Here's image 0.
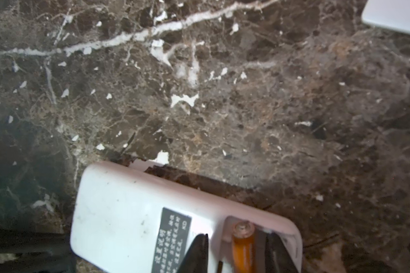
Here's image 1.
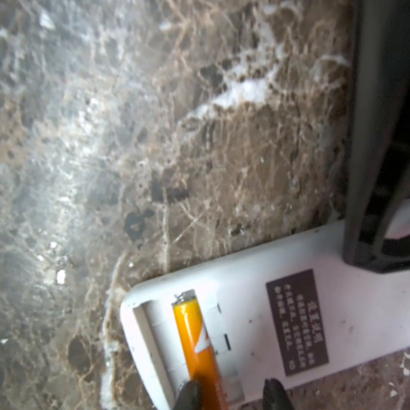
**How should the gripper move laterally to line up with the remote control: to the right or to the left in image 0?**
left

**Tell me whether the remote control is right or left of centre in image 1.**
right

